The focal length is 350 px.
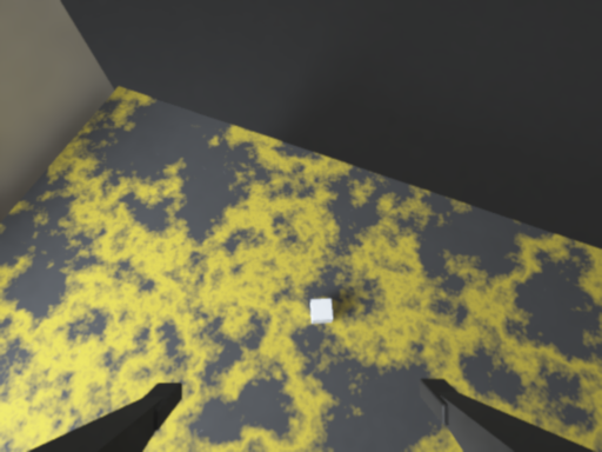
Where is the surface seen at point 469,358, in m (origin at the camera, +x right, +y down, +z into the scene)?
(0.209, 0.163, 0.436)

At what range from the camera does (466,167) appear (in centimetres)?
138.4

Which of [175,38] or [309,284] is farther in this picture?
[175,38]

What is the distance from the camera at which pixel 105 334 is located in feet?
1.460

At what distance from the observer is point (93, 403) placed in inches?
16.23

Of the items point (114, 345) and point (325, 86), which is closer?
point (114, 345)

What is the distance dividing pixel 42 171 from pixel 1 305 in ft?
0.767

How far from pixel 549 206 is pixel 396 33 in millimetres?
1058

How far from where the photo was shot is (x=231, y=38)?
66.72 inches

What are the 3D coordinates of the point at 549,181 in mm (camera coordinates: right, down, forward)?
(958, -170, 1359)

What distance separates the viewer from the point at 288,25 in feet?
5.700

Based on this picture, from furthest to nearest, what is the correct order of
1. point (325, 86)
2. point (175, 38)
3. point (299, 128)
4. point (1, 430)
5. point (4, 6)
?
point (175, 38)
point (325, 86)
point (299, 128)
point (4, 6)
point (1, 430)

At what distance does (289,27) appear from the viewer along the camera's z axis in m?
1.730

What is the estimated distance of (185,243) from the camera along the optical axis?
1.637 ft

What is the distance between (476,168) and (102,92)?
50.58 inches

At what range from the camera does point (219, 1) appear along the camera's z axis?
1.812m

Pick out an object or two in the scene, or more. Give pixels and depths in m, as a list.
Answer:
- block (321,311): 0.434 m

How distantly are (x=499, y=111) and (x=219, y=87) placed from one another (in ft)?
3.989
